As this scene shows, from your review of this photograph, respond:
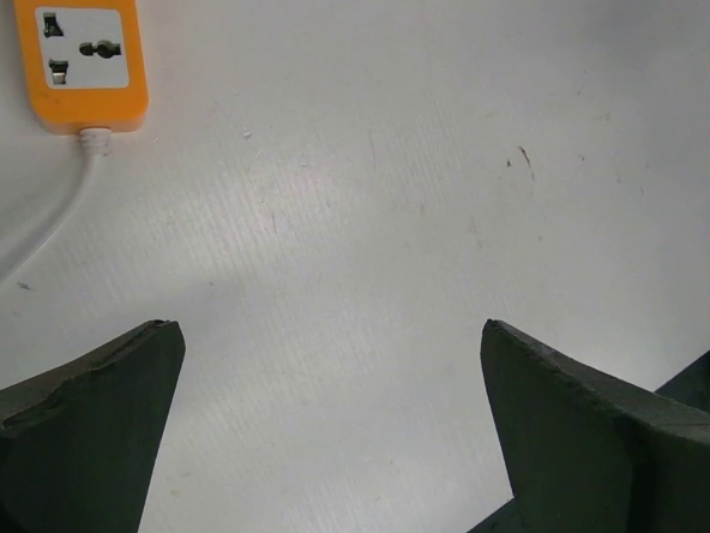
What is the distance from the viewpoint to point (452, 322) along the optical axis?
355 mm

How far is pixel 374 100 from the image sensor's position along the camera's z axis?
1.052 ft

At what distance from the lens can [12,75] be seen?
0.235 meters

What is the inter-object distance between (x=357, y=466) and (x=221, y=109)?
0.752 ft

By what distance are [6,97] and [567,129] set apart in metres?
0.358

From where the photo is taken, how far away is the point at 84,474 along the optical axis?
0.307 ft

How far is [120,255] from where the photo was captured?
26.2 centimetres

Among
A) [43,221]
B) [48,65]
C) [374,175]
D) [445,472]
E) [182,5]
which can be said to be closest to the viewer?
[48,65]

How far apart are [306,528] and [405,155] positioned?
239 millimetres

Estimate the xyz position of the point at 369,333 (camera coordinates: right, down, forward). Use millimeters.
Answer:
(9, 42, 328)

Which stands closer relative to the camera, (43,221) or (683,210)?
(43,221)

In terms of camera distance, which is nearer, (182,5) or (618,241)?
(182,5)

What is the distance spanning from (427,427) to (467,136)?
0.197m

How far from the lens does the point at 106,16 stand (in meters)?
0.226

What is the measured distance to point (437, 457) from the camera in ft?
1.168

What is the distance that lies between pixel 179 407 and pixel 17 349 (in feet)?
0.277

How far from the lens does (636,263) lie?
0.434 metres

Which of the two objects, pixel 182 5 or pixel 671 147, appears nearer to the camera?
pixel 182 5

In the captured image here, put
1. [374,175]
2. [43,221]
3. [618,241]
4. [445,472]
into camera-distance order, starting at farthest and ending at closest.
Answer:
[618,241]
[445,472]
[374,175]
[43,221]

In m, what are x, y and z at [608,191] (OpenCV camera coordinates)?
(0.199, -0.059, 0.415)

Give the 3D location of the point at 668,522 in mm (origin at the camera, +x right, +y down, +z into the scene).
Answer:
(39, 32, 66)

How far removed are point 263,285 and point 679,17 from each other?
0.417 m

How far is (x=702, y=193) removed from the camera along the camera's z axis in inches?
18.41
